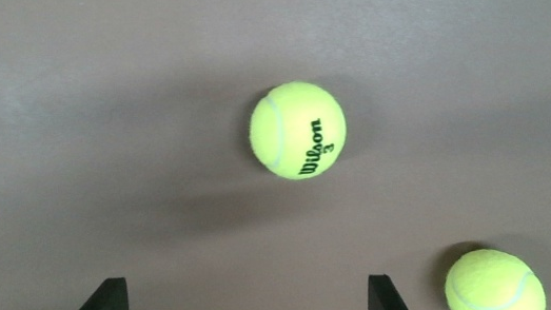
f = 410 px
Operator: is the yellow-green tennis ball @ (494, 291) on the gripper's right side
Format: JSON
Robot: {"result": true}
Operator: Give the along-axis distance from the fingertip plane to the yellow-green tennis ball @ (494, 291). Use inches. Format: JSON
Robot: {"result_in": 4.7}
